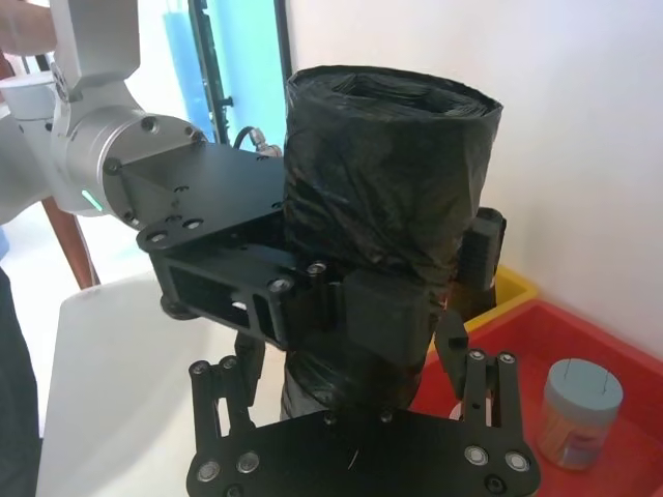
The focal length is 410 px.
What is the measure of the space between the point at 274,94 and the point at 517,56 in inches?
28.65

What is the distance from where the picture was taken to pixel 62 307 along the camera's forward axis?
1.985 feet

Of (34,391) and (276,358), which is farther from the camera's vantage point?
(34,391)

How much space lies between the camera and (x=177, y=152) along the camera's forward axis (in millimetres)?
188

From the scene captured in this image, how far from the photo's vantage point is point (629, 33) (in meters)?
0.303

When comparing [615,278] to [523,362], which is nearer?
[615,278]

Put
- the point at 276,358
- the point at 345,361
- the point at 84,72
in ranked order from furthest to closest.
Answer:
the point at 276,358, the point at 84,72, the point at 345,361

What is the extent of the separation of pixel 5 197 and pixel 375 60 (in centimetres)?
48.3

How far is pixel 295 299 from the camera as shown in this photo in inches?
3.92

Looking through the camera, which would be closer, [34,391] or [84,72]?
[84,72]

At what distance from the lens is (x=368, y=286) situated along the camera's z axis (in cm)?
10.0

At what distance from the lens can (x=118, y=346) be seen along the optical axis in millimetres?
519

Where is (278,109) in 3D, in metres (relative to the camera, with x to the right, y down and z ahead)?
(-0.138, -0.347, 1.015)

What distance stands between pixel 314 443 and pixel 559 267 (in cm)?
38.6

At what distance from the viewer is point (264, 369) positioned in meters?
0.456

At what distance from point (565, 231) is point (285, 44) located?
66.8cm

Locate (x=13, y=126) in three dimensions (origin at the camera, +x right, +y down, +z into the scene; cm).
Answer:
(-20.0, -7.6, 25.2)

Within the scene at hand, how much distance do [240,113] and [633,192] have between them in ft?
4.074

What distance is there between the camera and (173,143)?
0.640 feet

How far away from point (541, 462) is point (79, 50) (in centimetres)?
41.9

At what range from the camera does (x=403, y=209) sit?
97 mm

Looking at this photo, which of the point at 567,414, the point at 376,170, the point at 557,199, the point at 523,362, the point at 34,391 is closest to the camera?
the point at 376,170

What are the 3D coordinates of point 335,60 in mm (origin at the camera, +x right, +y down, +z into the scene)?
(3, -317, 685)
